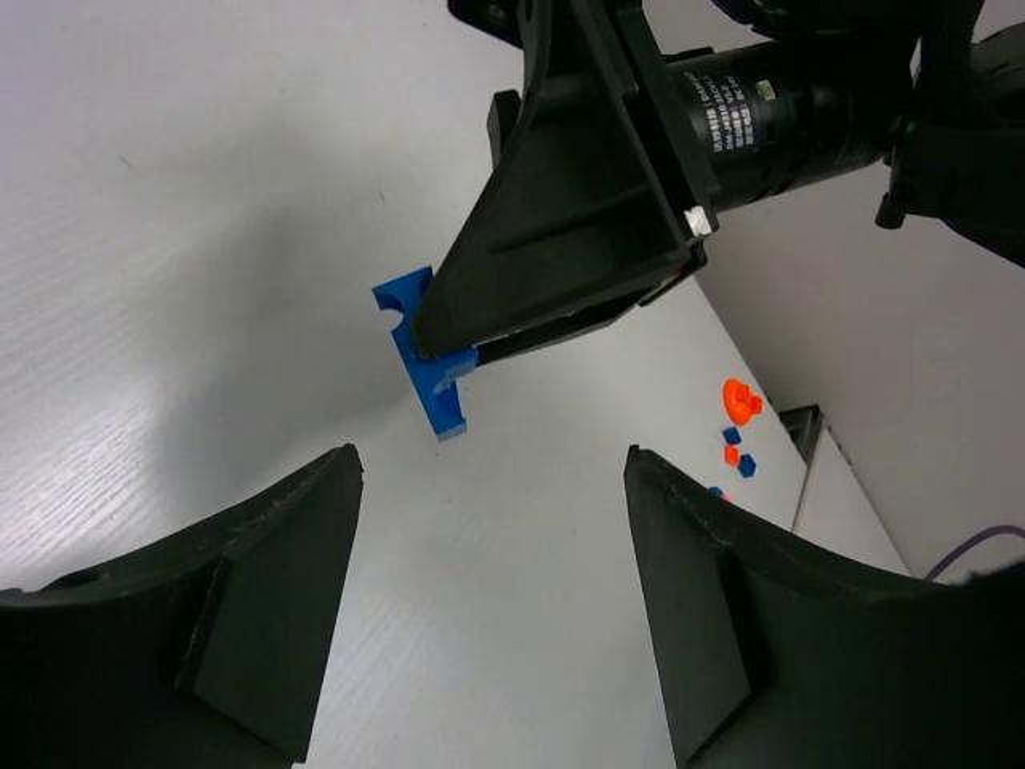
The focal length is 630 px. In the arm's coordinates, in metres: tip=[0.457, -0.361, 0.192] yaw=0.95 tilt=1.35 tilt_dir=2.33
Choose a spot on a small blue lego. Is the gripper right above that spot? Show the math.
Small blue lego: pixel (436, 375)
Going straight down, the gripper lands at: (241, 550)
Error right in the image ≈ 0.000 m
Error up in the image ≈ 0.032 m
Image right, in the arm's axes = (cos(yaw), sin(yaw)) = (cos(0.95), sin(0.95)) = (0.582, 0.813)
Image up, in the arm's axes = (-sin(yaw), cos(yaw)) = (-0.813, 0.582)
Move = error right × image right + error up × image up = 0.000 × (0.582, 0.813) + 0.032 × (-0.813, 0.582) = (-0.026, 0.019) m
Goal = tip + move = (0.457, -0.361) + (-0.026, 0.019) = (0.431, -0.342) m
Distance to move = √((-0.026)² + 0.019²) = 0.032 m
Lined up (within 0.02 m)? 0.032 ≥ 0.02, so no
